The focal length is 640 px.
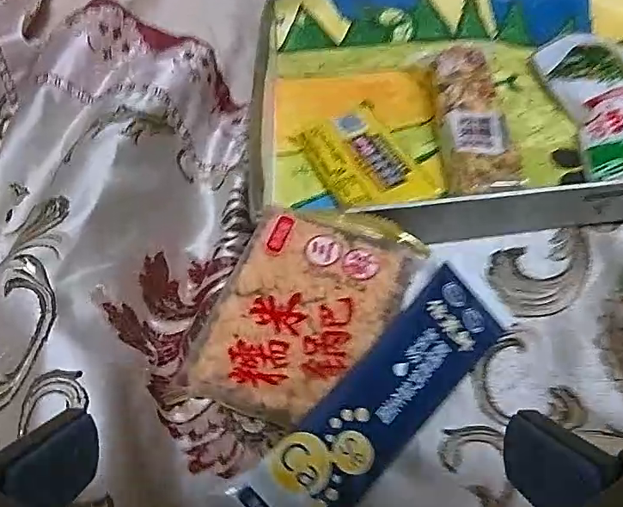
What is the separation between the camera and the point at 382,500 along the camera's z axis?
227 mm

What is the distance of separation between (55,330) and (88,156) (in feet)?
0.39

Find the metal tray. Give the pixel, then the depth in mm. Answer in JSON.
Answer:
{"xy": [599, 207], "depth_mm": 315}

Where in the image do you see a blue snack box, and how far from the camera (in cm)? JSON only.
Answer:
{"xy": [384, 396], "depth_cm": 24.5}

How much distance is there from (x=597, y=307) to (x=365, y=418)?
138 millimetres

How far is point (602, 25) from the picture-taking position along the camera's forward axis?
17.58 inches

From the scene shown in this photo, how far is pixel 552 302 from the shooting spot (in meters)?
0.30

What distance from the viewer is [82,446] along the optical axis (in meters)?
0.12

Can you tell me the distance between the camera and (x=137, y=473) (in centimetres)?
22.0

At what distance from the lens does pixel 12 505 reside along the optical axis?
78 mm

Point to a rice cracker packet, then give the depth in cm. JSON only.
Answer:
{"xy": [298, 318], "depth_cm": 27.6}

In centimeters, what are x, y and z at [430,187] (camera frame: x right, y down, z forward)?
(6.5, -3.6, 34.5)

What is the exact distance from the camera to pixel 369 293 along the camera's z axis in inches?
11.15

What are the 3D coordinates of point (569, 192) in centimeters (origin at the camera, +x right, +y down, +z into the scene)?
(13.2, -3.1, 30.6)

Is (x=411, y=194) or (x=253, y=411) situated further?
(x=411, y=194)

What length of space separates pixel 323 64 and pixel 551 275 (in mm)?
242

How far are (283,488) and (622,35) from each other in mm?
422

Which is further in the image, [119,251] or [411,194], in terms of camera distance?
[411,194]

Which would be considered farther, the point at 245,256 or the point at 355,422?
the point at 245,256

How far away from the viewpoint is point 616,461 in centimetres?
9.6
